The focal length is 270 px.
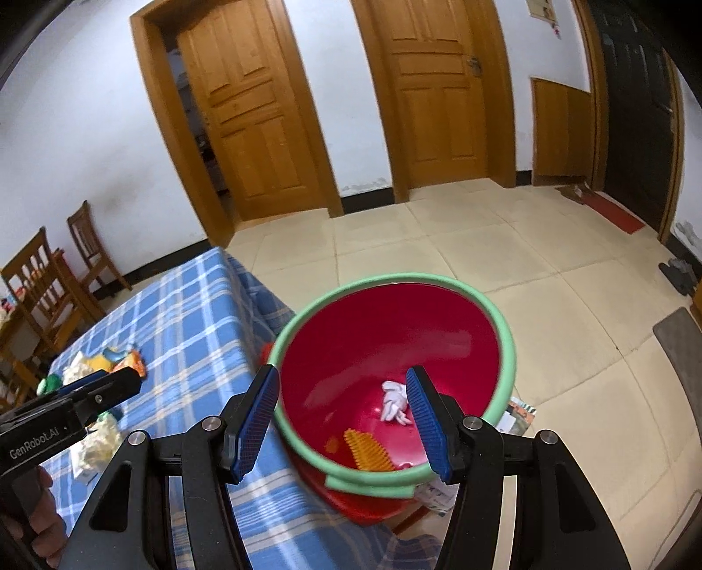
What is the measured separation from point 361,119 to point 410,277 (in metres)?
1.44

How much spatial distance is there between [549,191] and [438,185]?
0.91 m

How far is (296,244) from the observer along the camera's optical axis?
1582 mm

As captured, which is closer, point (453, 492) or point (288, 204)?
point (453, 492)

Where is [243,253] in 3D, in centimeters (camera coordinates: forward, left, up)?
(168.4, 66.5, 31.0)

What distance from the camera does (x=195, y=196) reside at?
1533mm

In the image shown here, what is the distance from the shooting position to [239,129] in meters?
1.55

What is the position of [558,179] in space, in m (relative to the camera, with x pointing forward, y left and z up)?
(1.548, -1.765, 1.001)

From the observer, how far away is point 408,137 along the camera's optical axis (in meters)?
1.60

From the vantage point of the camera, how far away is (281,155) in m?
1.67

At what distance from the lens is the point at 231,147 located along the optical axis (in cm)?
166.4

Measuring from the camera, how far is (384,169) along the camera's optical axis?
5.123 feet

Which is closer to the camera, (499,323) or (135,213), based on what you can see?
(499,323)

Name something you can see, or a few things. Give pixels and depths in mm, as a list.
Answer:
- red basin [386, 351]: 412 mm

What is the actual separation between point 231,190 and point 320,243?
1.03m

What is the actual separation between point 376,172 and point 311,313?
1511mm

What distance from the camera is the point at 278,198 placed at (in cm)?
190.4

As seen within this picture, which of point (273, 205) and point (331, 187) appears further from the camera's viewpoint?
point (273, 205)
